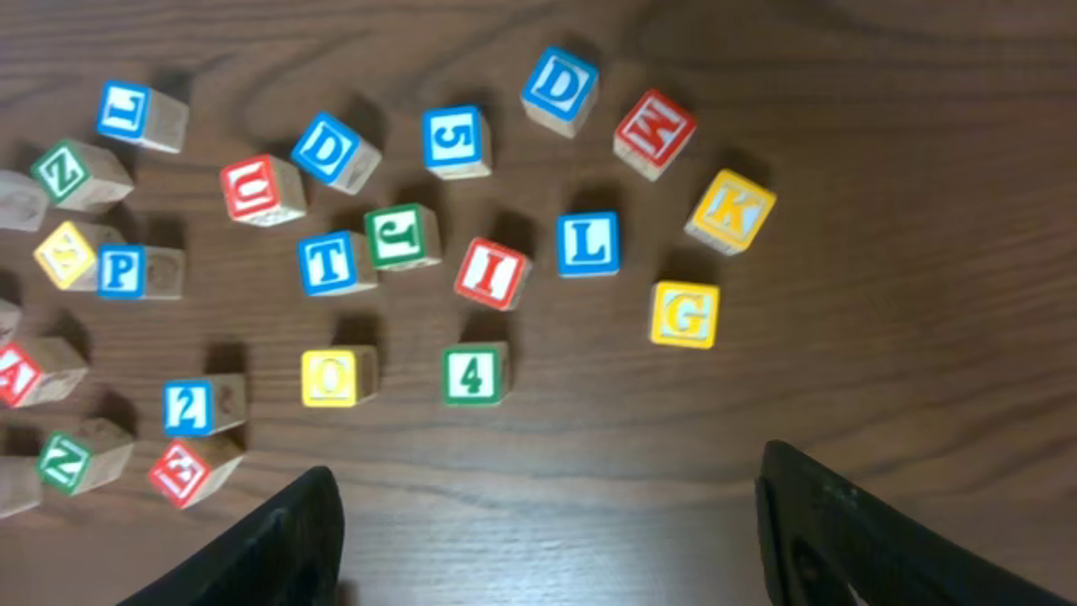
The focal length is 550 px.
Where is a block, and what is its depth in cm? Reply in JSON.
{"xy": [734, 207], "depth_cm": 26.5}
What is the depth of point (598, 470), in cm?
30.4
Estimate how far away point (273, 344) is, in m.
0.33
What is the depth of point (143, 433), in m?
0.34
